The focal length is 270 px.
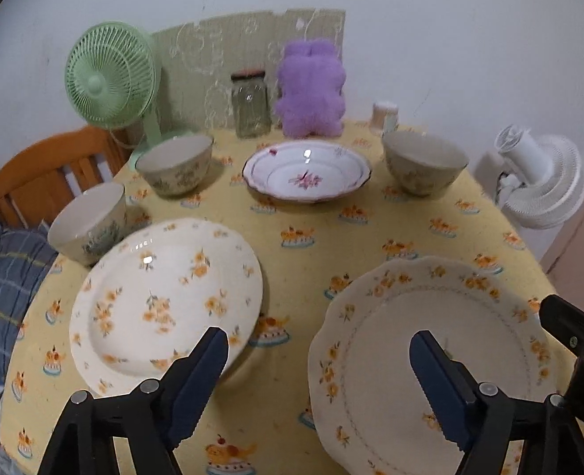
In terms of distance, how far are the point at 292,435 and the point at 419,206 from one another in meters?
0.316

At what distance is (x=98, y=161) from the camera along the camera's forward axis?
0.630 meters

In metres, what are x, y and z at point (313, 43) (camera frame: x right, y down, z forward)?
(0.035, -0.411, 0.468)

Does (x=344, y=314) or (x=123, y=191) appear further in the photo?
(x=123, y=191)

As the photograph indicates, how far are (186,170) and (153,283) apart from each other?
0.515ft

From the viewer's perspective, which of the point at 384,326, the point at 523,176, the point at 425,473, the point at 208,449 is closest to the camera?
the point at 425,473

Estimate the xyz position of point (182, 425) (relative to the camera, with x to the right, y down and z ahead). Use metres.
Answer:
(-0.035, 0.055, 0.063)

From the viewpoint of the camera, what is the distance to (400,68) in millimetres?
508

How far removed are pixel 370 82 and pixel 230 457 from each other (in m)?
0.686

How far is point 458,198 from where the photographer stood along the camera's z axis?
359 millimetres

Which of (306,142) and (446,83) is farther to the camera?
(446,83)

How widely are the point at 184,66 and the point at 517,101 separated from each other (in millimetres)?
876

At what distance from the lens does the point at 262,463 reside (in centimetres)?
14.0

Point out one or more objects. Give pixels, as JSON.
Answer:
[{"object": "wooden chair", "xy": [45, 174]}]

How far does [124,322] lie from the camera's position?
223mm

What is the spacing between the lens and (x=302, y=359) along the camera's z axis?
20.1 cm

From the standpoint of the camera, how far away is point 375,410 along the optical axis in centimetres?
15.5

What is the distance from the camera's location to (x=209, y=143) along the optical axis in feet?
1.241
